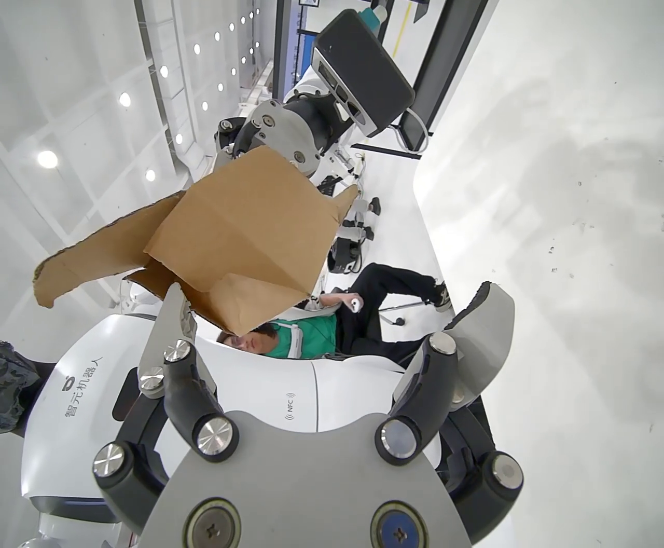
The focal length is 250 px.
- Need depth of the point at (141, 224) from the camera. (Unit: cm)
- Approx. 11.7 cm
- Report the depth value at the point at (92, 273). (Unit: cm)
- Approx. 10.9 cm
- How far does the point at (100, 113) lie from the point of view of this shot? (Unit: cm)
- Approx. 287.9 cm
